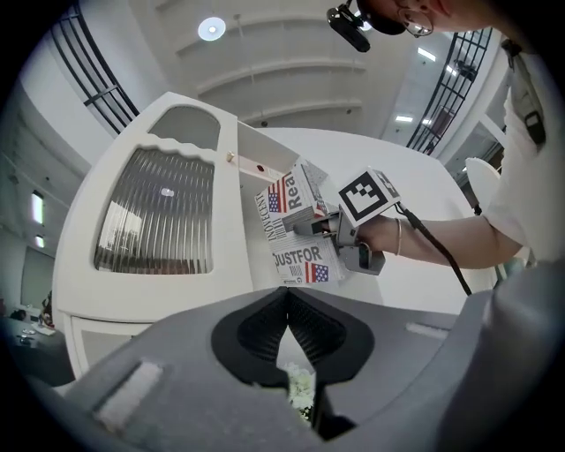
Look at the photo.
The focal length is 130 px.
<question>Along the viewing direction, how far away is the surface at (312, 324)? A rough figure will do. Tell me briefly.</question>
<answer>Estimated at 75 millimetres.</answer>
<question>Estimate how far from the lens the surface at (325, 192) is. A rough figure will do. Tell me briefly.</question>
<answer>Maybe 894 millimetres.</answer>
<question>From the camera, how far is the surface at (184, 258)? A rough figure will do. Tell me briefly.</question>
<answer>About 169 millimetres.</answer>
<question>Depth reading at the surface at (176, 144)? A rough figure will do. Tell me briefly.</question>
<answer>About 220 millimetres from the camera.</answer>
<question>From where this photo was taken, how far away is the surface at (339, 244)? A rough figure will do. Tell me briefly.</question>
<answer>Close to 202 millimetres.</answer>
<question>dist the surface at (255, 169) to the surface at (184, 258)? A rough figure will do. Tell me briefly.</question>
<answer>Best guess: 312 millimetres.</answer>
